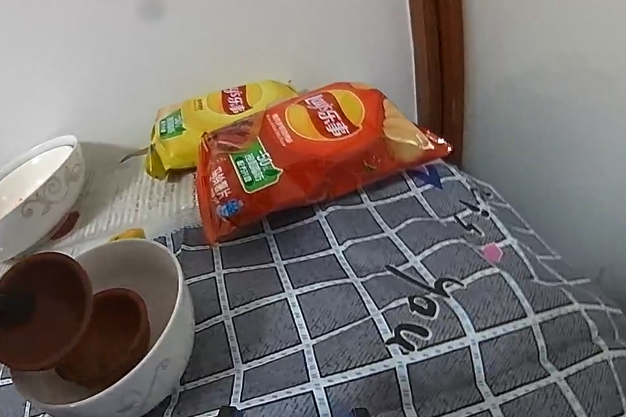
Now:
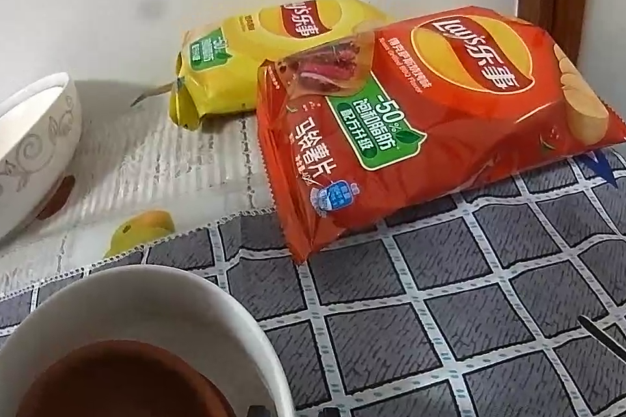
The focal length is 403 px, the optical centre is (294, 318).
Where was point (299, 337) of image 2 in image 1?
[207, 285]
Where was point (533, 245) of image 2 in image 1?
[363, 230]
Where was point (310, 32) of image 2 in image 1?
[239, 110]
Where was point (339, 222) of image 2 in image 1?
[233, 223]
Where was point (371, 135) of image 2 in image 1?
[251, 174]
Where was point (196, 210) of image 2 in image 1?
[160, 227]
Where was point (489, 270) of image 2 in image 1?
[329, 246]
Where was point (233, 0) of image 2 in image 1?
[193, 84]
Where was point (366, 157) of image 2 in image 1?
[247, 186]
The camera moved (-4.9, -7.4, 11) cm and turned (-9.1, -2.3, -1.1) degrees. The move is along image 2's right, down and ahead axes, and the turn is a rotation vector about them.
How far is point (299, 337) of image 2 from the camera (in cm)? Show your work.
Same point in image 1: (207, 285)
Lens distortion: small
Without the rotation = (207, 285) rotated by (9.1, 2.3, 1.1) degrees = (223, 218)
Parallax in y = 218 − 337 = -119 px
Pixels from centre = 218 − 318 = -100 px
Depth = (focal length × move down − pixels from centre × move ahead) ÷ parallax = (403 × (-7.4) − (-100) × 11) ÷ (-119) = (-2982.2 − (-1100)) ÷ (-119) = -1882.2 ÷ (-119) = 15.8 cm
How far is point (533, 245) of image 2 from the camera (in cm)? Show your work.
Same point in image 1: (363, 230)
Lens distortion: too large to triangulate
Depth by eye ≈ 16.3 cm
